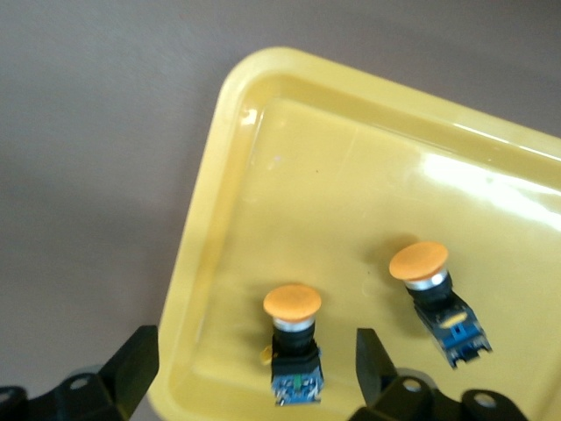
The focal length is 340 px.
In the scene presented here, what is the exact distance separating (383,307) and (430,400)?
0.16 m

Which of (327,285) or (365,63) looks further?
(327,285)

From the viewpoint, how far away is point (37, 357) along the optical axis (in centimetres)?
26.1

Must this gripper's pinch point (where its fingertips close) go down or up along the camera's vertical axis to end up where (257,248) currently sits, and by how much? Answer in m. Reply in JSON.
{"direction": "up", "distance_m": 0.033}

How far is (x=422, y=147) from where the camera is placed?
0.23m

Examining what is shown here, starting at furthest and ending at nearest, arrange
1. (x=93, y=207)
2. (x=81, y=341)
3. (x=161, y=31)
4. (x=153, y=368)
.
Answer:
(x=81, y=341), (x=93, y=207), (x=161, y=31), (x=153, y=368)

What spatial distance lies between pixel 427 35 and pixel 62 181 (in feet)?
0.87

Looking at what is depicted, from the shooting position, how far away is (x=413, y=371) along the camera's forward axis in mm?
266

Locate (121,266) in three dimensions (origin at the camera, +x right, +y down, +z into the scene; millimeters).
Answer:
(-118, 40, 247)

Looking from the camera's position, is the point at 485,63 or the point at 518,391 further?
the point at 518,391

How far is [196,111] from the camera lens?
227 mm

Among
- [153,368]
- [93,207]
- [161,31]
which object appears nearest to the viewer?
[153,368]

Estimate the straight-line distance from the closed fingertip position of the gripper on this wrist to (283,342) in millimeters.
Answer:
73

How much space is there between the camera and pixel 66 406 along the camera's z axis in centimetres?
9.6

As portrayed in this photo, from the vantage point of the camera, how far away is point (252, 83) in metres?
0.20

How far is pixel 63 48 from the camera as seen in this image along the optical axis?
218 mm

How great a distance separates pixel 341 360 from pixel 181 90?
0.23m

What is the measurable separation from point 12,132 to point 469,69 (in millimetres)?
310

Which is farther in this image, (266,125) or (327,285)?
(327,285)

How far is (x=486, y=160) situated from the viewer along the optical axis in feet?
0.75

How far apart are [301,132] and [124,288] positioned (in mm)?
172

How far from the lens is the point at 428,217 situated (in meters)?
0.24

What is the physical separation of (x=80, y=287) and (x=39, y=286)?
0.03 metres

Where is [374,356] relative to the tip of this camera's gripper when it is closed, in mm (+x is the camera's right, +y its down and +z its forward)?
(44, -7, -42)

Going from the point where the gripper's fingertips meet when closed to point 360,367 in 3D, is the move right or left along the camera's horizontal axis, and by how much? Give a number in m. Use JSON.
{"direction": "right", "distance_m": 0.043}

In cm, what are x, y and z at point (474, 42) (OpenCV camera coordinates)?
(12.6, -11.1, 22.0)

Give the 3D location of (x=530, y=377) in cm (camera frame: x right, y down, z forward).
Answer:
(19.8, 13.2, 26.8)
